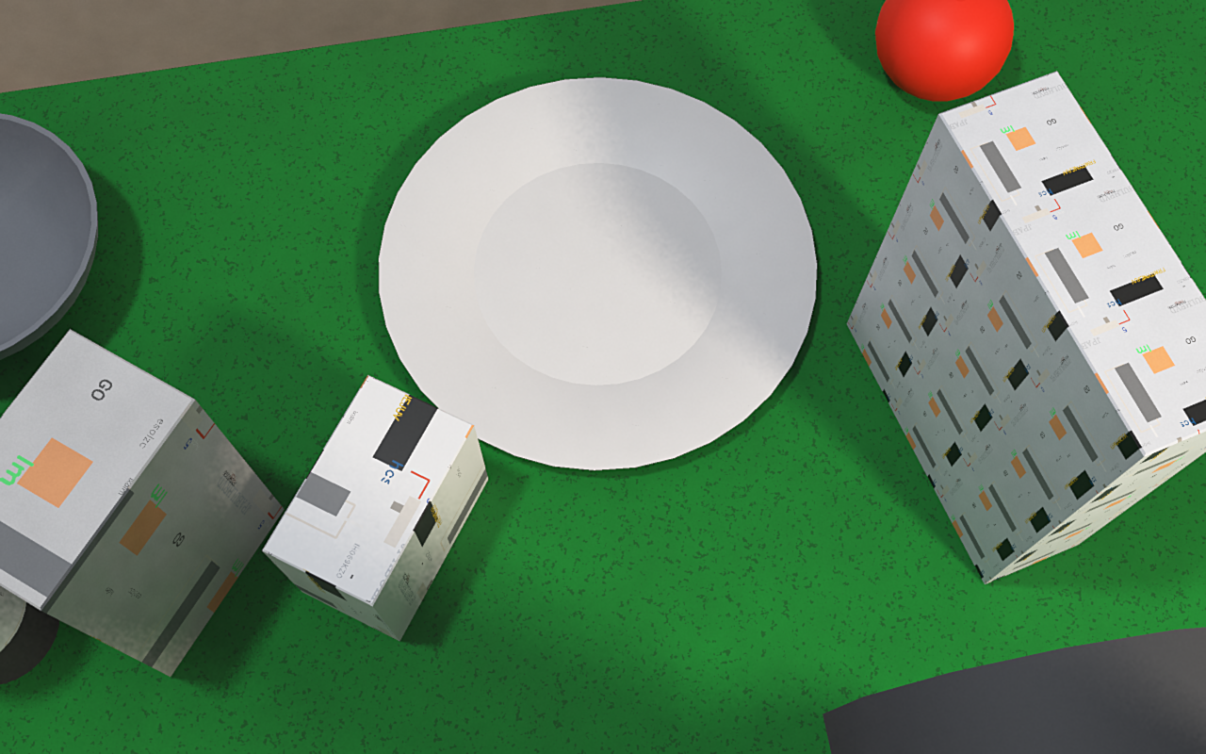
Query: Checking: how far is the spot at pixel (x=255, y=539) from my camera right now? Give it in cm. Leave out the unit.
Result: 63.1
Query: The spot at pixel (x=484, y=178) is how far from the camera? Give it in cm. Leave out the unit.
Result: 70.9
Query: Distance of the box at pixel (x=122, y=504) relative to the spot at pixel (x=25, y=263)? Give it in cm. Leave out the unit.
Result: 26.6
Query: How far is the plate at pixel (x=597, y=273) from me, looking through this camera? Give it in cm. Leave out the unit.
Result: 69.3
Query: Distance, the spot at pixel (x=484, y=178) to the plate at pixel (x=597, y=273)? Give it in cm. Leave out the unit.
Result: 8.5
Query: If I'm looking through this camera, how far away is the box at pixel (x=122, y=504)? Give it in cm. Leave out the unit.
Result: 49.0
